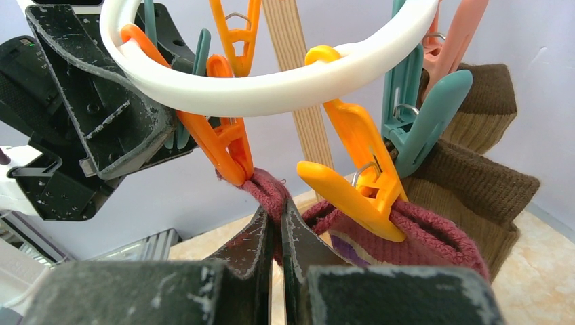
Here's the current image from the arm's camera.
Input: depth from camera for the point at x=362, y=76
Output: 8.0 centimeters
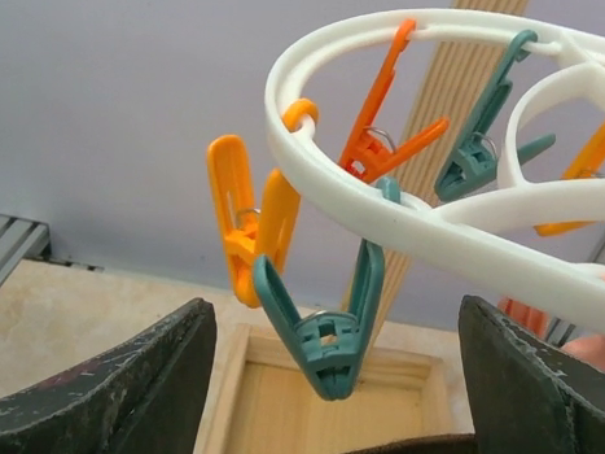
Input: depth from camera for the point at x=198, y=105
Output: 64.5 centimeters
